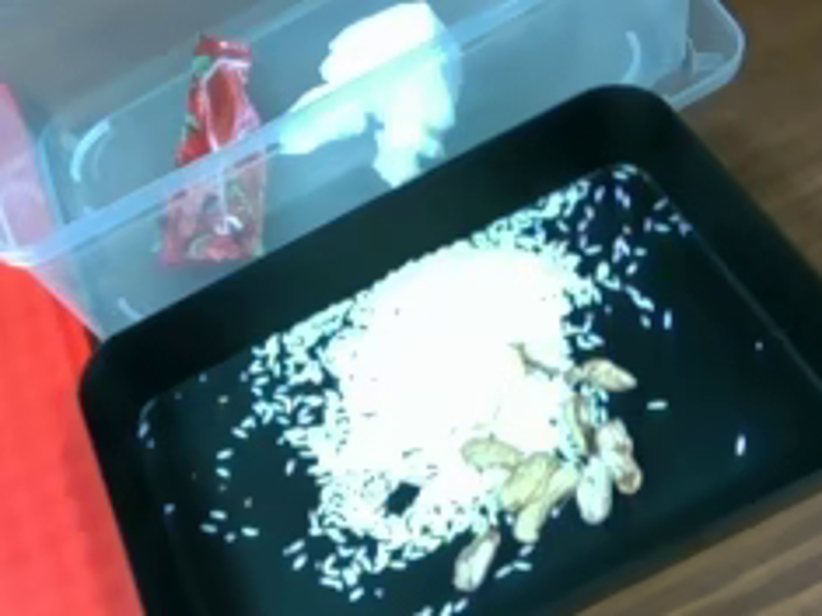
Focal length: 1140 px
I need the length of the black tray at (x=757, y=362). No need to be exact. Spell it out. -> twenty-seven centimetres
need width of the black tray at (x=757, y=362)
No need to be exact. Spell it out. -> eighteen centimetres
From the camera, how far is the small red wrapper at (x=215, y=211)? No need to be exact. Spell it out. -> forty-five centimetres
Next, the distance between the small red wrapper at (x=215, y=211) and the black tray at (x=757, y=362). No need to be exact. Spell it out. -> twenty-one centimetres
